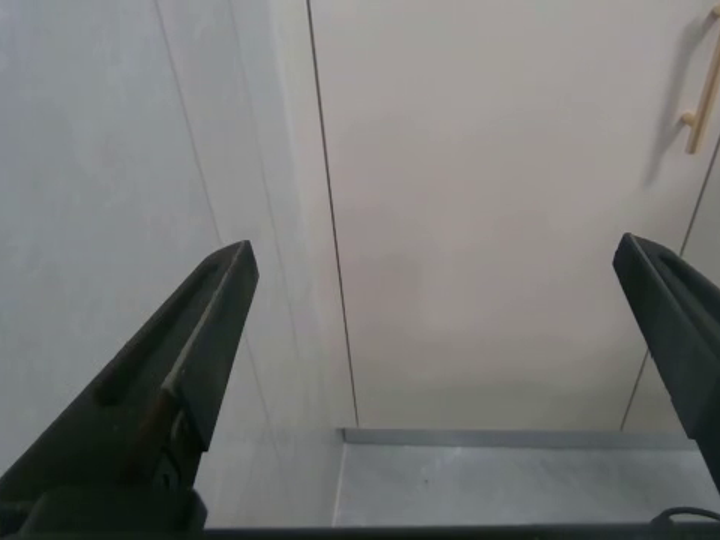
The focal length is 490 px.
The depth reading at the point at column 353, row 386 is 70.2 centimetres.
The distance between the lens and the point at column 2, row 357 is 17.1 centimetres.
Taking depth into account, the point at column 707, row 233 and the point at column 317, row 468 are 56.3 centimetres apart.
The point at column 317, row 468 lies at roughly 64.8 centimetres from the camera.
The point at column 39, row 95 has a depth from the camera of 18.1 centimetres.
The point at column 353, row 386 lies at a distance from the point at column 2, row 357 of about 55.9 centimetres.
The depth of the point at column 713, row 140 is 46.6 centimetres.
